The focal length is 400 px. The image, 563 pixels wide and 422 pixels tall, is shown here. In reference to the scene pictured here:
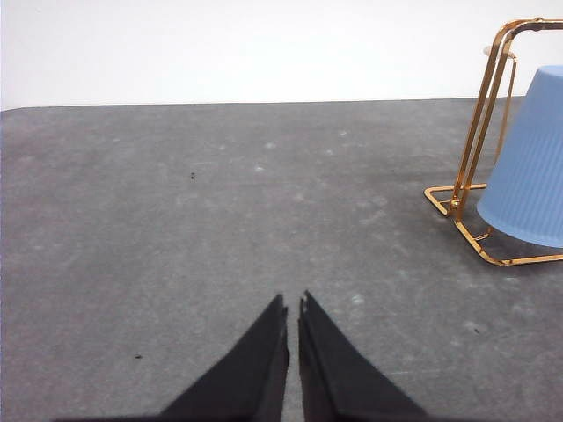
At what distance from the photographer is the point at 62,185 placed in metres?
0.437

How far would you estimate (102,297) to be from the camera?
0.292 meters

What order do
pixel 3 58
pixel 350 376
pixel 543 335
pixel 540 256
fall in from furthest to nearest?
pixel 3 58
pixel 540 256
pixel 543 335
pixel 350 376

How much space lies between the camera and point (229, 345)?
0.256 metres

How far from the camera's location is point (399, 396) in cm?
7.5

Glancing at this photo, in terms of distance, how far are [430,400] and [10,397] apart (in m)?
0.236

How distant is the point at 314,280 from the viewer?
310mm

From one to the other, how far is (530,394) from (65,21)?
0.740 meters

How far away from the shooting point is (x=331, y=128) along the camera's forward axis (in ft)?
1.969

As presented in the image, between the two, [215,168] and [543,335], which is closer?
[543,335]

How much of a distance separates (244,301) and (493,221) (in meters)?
0.193

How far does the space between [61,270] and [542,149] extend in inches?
14.17

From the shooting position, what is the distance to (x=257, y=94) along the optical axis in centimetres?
69.9

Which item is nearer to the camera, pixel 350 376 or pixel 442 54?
pixel 350 376

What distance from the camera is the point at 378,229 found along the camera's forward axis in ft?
1.216

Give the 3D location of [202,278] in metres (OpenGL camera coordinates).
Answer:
(-0.070, -0.053, -0.310)

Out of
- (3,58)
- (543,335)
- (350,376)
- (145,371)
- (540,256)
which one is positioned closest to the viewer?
(350,376)

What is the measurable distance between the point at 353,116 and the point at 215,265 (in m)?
0.416

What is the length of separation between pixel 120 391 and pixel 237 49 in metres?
0.567

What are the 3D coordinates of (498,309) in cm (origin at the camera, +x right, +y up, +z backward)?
(14.6, -7.1, -28.6)

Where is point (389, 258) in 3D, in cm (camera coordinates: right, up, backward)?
(8.1, -4.0, -33.5)

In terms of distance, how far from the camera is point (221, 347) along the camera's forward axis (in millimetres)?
255

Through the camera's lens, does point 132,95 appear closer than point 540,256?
No
